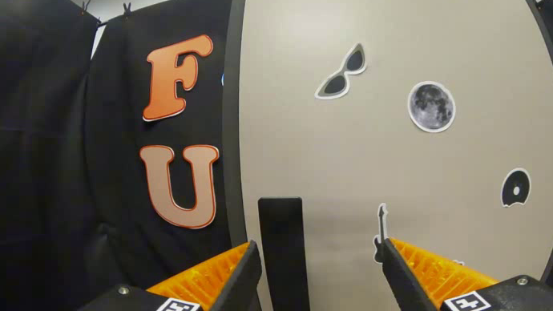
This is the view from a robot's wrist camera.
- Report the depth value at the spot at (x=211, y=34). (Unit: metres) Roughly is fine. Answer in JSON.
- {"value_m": 0.78}
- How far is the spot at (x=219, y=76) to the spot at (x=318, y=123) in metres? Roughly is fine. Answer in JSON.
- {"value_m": 0.64}
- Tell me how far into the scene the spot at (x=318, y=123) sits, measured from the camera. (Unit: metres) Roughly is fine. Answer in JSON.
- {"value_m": 0.20}
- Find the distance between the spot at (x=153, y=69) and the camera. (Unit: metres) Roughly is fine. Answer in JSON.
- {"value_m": 0.81}
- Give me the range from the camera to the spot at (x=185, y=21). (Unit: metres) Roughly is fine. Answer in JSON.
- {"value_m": 0.80}
